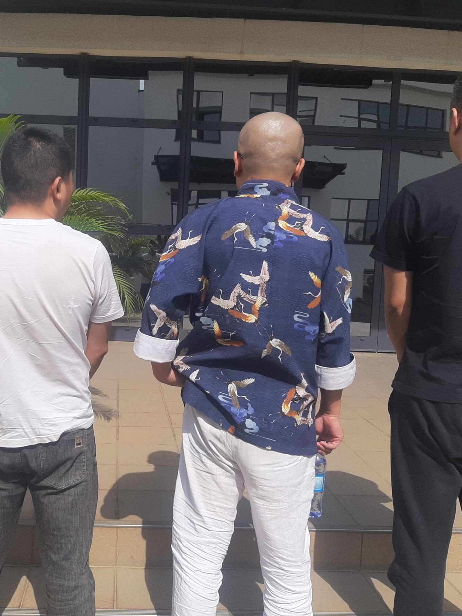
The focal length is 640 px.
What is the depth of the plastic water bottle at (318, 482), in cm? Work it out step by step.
Edges: (322, 455), (315, 517)
Actual size: about 17.1 cm
Apparent size = sqrt((322 - 315)^2 + (517 - 455)^2) = 62 px
Distance = focal length * actual size / apparent size = 640 * 17.1 / 62 = 176.5 cm
